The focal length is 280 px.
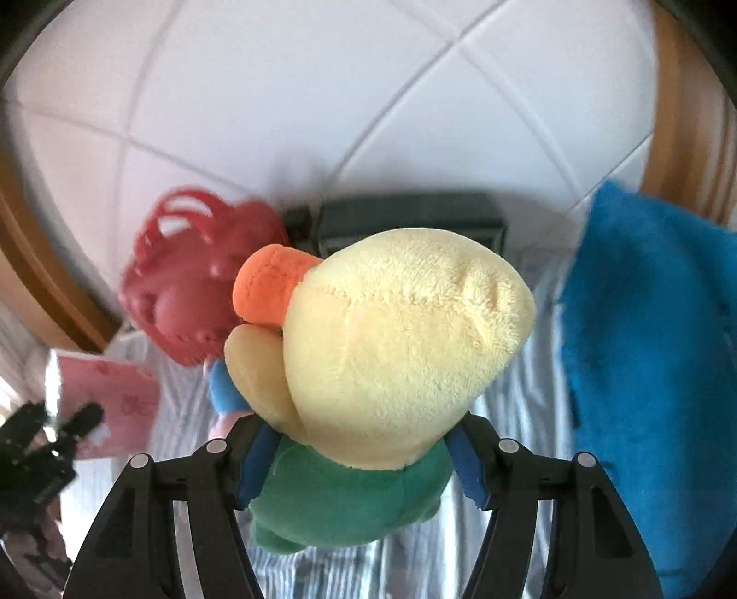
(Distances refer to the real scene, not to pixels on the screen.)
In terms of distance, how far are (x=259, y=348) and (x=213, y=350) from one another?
1.276 ft

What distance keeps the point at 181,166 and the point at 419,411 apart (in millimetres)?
571

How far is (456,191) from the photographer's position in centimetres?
42.9

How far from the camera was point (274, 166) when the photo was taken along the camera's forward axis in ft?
1.411

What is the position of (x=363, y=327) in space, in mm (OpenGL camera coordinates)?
(0, -3, -74)

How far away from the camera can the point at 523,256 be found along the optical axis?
527 mm

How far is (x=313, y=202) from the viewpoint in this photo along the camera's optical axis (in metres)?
0.477

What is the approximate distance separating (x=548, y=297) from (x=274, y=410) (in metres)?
0.523

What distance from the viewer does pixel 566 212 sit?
47.4 cm

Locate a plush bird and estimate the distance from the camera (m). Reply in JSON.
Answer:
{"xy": [396, 350], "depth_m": 0.072}

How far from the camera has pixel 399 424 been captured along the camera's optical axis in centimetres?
7.8

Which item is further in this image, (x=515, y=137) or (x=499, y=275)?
(x=515, y=137)

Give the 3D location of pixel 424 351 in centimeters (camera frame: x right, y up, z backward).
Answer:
(1.6, -0.9, -7.1)

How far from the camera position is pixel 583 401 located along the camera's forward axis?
0.819 ft

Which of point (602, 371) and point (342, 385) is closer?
point (342, 385)

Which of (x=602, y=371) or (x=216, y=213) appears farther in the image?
(x=216, y=213)

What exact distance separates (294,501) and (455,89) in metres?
0.518

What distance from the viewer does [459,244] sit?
0.079 metres
